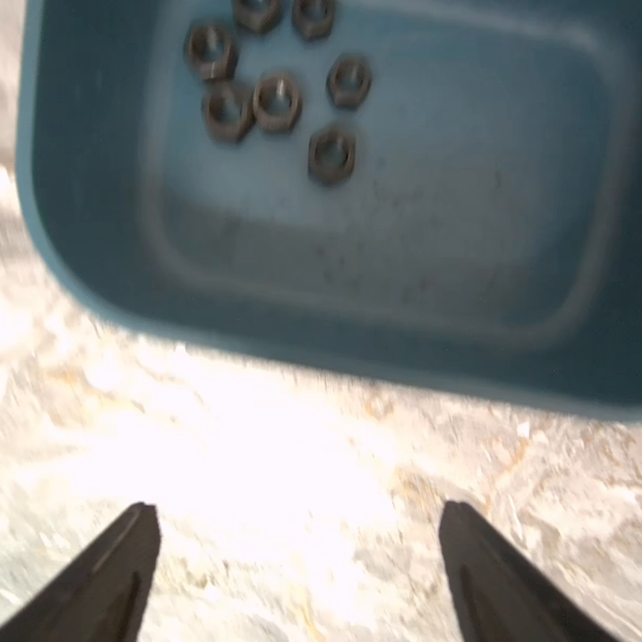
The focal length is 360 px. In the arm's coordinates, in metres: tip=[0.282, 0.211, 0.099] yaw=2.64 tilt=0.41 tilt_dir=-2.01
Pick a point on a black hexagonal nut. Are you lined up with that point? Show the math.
Black hexagonal nut: pixel (310, 21)
Where the gripper would land: (310, 411)
Gap right in the picture ≈ -0.002 m
Gap up in the picture ≈ 0.174 m
Picture right, in the arm's axes = (cos(yaw), sin(yaw)) = (cos(2.64), sin(2.64)) = (-0.877, 0.481)
Picture up, in the arm's axes = (-sin(yaw), cos(yaw)) = (-0.481, -0.877)
Move = gap right · picture right + gap up · picture up = -0.002 · (-0.877, 0.481) + 0.174 · (-0.481, -0.877) = (-0.082, -0.154) m
New position = tip + move = (0.282, 0.211) + (-0.082, -0.154) = (0.200, 0.057) m
Distance to move = √((-0.082)² + (-0.154)²) = 0.174 m
Lined up (within 0.02 m)? 0.174 ≥ 0.02, so no
